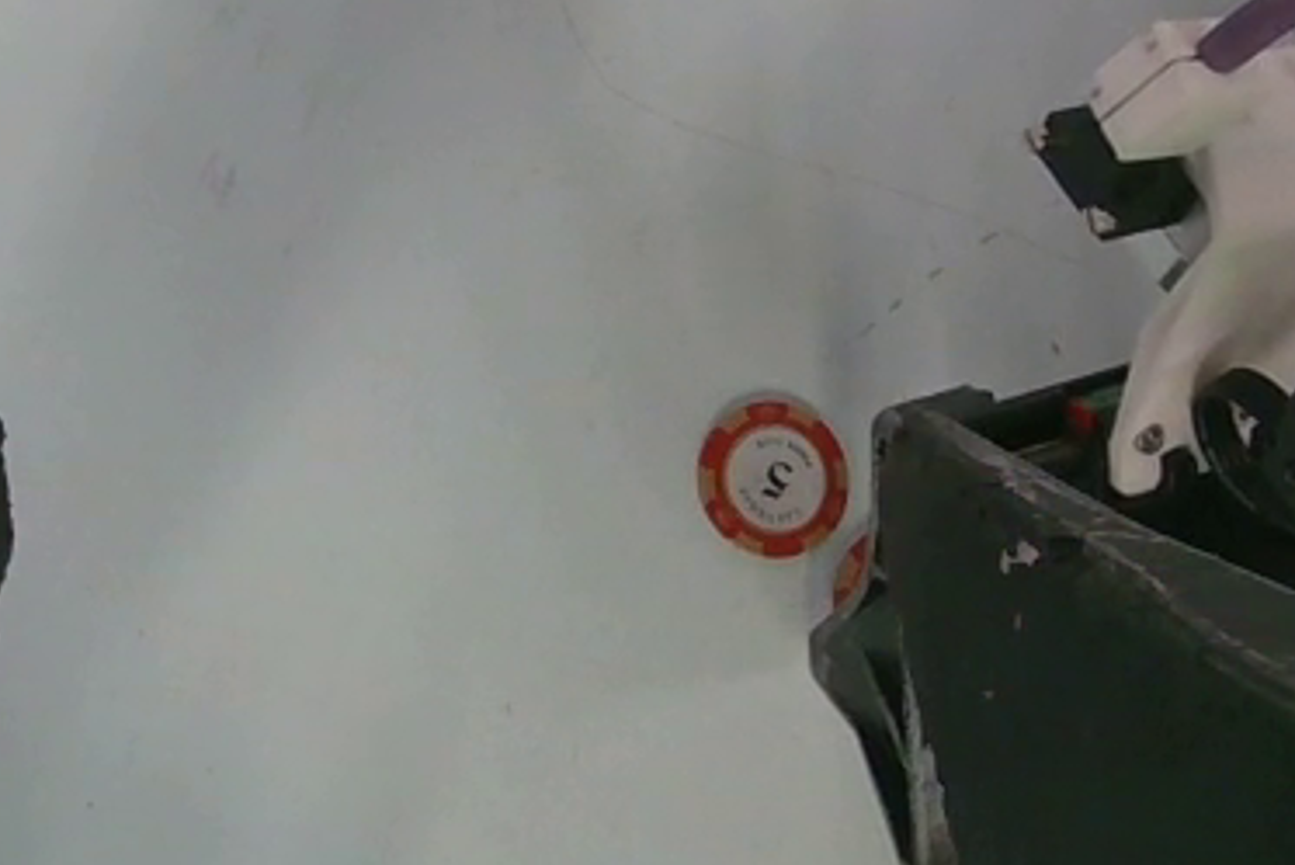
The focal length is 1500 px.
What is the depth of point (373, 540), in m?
0.37
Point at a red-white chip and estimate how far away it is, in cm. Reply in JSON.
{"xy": [775, 477], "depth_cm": 38.3}
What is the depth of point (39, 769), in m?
0.34
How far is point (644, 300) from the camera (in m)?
0.39
